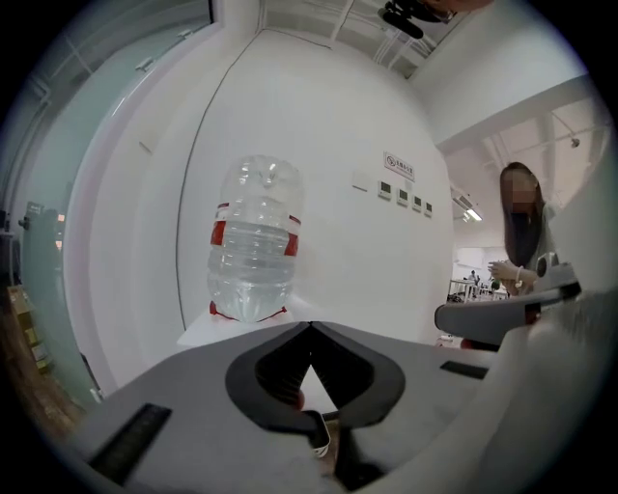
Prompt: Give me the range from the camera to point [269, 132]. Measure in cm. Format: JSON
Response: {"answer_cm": 57}

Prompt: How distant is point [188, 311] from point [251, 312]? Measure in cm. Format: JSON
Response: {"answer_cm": 39}

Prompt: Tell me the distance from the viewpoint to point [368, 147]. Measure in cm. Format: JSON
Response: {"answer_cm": 71}

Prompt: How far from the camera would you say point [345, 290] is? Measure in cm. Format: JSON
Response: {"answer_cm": 66}

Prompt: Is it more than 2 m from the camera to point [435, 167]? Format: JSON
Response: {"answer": false}

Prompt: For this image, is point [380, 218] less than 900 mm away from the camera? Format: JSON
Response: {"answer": true}

